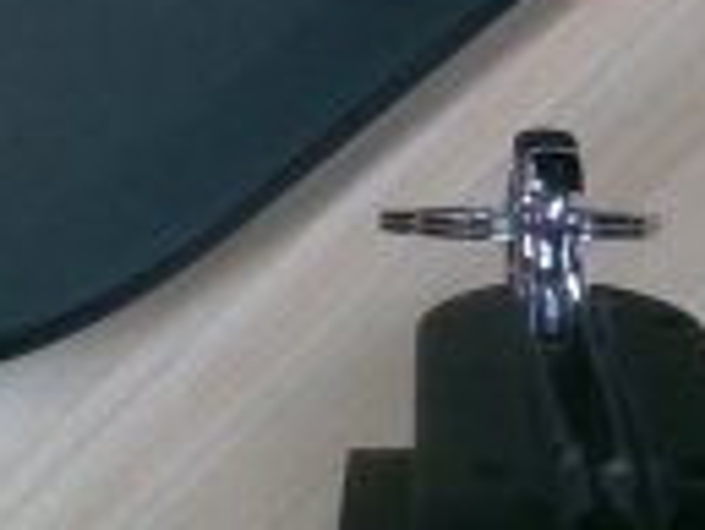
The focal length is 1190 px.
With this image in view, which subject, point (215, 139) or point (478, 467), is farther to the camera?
point (215, 139)

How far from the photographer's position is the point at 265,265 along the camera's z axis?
0.640 feet

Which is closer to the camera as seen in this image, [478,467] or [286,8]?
[478,467]

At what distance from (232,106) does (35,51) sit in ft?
0.102

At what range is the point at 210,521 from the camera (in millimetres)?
196

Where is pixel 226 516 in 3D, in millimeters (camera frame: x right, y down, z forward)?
(-20, 41, 196)

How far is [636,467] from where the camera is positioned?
84 millimetres

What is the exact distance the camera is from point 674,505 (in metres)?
0.077

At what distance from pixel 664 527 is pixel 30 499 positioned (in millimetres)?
137

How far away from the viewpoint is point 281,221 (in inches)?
7.68

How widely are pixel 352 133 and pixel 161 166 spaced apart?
0.031 metres

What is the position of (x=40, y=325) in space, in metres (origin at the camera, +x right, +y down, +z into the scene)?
(-0.048, 0.010, 0.188)

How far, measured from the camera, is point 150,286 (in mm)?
187

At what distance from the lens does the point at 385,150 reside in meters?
0.197

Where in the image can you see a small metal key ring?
[521,221]

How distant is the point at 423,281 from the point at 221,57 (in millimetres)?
49

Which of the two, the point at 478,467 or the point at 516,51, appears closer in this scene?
the point at 478,467

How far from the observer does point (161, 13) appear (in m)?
0.191
